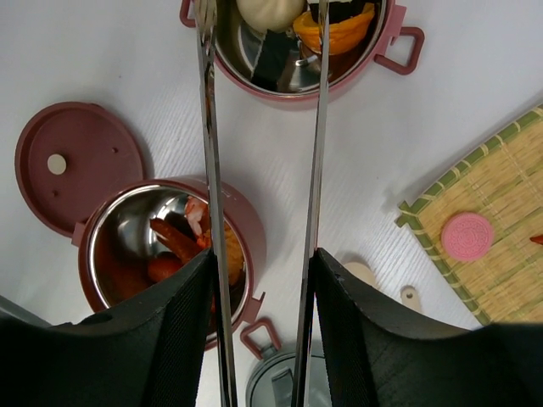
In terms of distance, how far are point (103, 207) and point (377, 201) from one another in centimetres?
23.9

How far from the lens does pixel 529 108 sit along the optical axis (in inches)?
11.13

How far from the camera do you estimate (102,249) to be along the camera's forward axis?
28.1 centimetres

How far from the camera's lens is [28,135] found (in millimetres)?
342

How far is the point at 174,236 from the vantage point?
1.013 feet

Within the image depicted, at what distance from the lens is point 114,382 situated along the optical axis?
55 millimetres

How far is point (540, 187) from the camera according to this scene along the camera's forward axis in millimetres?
287

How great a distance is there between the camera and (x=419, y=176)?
1.003 ft

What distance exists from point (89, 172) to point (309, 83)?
24.5 cm

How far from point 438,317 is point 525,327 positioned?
1.106ft

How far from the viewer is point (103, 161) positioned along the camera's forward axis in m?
0.35

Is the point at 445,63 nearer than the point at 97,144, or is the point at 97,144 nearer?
the point at 445,63

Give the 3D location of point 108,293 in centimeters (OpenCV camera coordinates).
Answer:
(-14.0, 7.5, 28.3)

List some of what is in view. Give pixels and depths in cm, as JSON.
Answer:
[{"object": "woven mat", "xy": [501, 195], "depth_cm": 29.2}, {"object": "pink disc", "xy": [467, 236], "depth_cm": 29.3}]

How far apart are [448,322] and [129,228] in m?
0.32

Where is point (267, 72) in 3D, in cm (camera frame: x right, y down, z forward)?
(-0.3, -11.3, 28.0)

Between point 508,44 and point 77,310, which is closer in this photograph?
point 508,44

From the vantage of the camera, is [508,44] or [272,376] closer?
[508,44]
